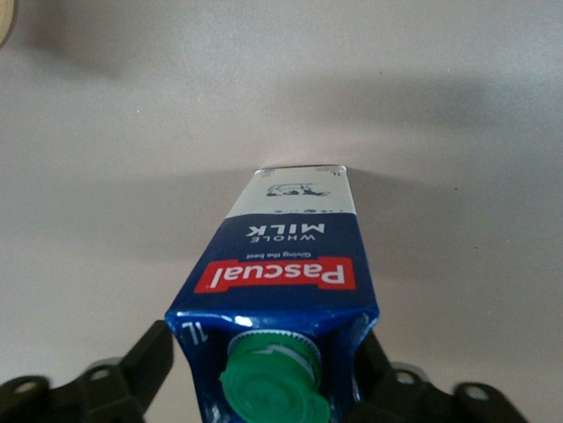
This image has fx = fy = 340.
Question: distance gripper fingertips→the green cap?
Answer: About 6.5 cm from the green cap.

